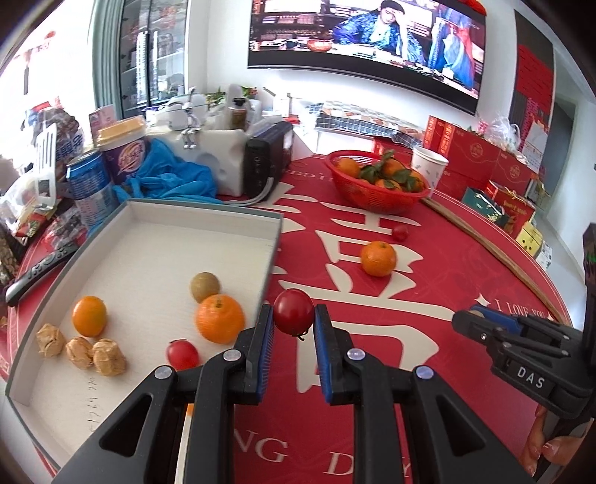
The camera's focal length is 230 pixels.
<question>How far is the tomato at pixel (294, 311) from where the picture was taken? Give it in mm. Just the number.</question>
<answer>109</answer>
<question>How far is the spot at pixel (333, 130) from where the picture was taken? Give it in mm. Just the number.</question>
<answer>1327</answer>
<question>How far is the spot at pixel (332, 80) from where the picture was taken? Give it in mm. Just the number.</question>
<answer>1371</answer>
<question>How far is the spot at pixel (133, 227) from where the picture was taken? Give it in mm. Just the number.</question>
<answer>241</answer>
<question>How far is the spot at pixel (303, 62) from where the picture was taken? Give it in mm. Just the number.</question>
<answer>1247</answer>
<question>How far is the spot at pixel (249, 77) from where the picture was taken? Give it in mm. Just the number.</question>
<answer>1450</answer>
